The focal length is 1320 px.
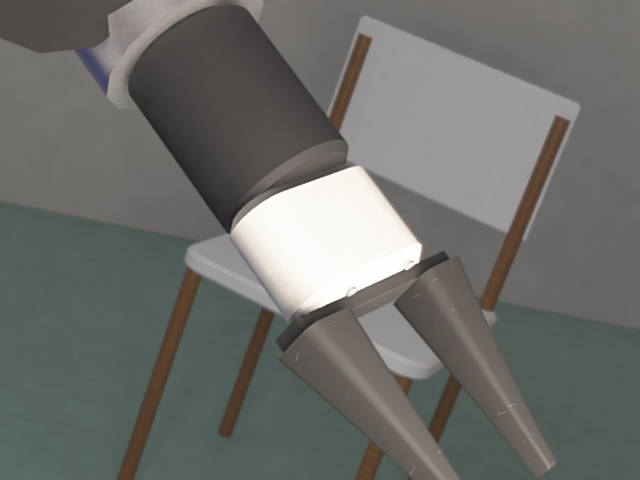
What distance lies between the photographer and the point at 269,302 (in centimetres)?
202.7

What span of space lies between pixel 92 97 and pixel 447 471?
294.5 centimetres

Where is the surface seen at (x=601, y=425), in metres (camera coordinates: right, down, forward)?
(0.702, 0.463, 3.291)

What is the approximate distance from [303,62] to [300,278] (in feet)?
9.906

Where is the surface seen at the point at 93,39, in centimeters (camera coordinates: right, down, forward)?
(-8.7, -7.7, 50.5)

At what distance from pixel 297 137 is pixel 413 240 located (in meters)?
0.062

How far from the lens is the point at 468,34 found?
11.747 feet

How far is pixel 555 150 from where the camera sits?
2.210m

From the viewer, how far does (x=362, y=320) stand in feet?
6.704

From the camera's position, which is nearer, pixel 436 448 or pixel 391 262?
pixel 436 448

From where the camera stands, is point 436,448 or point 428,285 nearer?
point 436,448

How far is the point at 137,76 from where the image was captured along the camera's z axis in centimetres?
50.9

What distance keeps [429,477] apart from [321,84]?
10.095ft

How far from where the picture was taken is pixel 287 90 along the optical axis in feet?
1.641

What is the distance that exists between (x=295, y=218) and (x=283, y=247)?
0.012m

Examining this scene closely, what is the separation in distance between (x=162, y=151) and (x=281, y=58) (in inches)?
115.87

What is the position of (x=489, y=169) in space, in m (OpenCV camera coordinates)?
(0.292, -0.121, 2.269)

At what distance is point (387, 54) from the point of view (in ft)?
7.587

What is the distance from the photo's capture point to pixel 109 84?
51.5 cm

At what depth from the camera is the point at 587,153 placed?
3863mm
